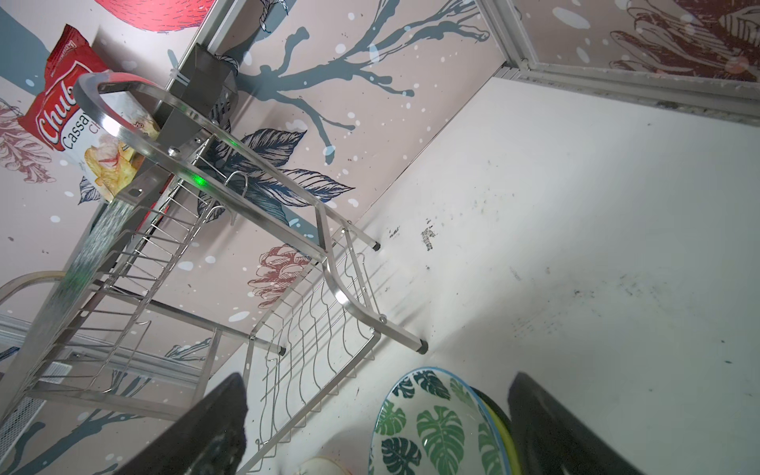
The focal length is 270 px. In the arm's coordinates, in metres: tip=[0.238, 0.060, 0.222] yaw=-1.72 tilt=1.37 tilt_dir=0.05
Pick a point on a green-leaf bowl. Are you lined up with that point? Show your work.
Green-leaf bowl: at (435, 428)
Going straight down, the gripper lands at: (569, 465)
Gap right in the picture ≈ -0.082 m
Gap up in the picture ≈ 0.027 m
Picture right, in the arm's axes = (cos(yaw), sin(yaw)) = (cos(-1.72), sin(-1.72)) = (-0.149, -0.989)
Picture up, in the arm's axes = (-sin(yaw), cos(yaw)) = (0.989, -0.149)
Move = gap right × picture right + gap up × picture up = -0.082 × (-0.149, -0.989) + 0.027 × (0.989, -0.149) = (0.039, 0.077) m
Target = tip + move = (0.238, 0.060) + (0.039, 0.077) = (0.277, 0.137) m
Length of the move = √(0.039² + 0.077²) = 0.086 m
Lined up (within 0.02 m)? 0.086 ≥ 0.02, so no
